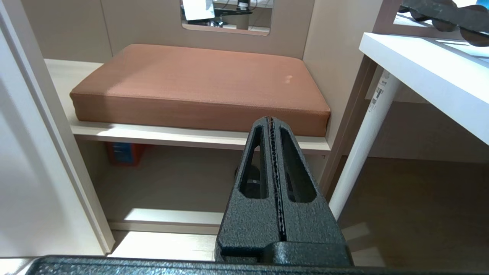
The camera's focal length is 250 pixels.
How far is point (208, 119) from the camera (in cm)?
65.1
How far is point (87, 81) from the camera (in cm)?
64.2
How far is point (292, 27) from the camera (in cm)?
91.6
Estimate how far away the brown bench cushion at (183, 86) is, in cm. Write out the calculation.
Actual size ≈ 65.3 cm
Edges: (82, 80), (322, 96)
Size in pixels = √((322 − 82)² + (96 − 80)²) = 241 px
Depth = focal length × actual size ÷ size in pixels = 250 × 65.3 ÷ 241 = 67.7 cm
